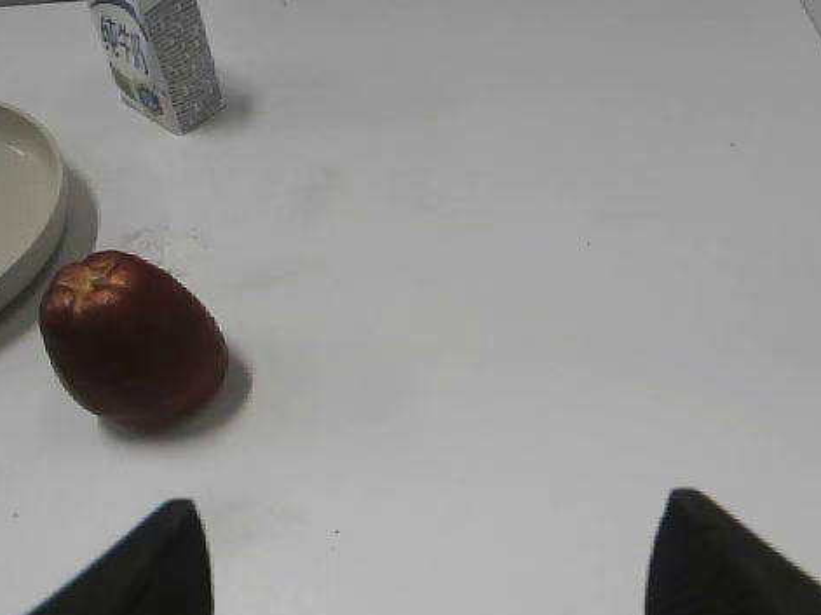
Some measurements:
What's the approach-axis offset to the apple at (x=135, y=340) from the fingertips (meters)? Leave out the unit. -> 0.243
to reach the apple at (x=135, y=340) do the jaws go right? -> No.
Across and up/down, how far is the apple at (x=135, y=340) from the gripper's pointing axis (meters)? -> left by 0.122, down by 0.060
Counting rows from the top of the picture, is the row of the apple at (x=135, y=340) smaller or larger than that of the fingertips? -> Smaller.
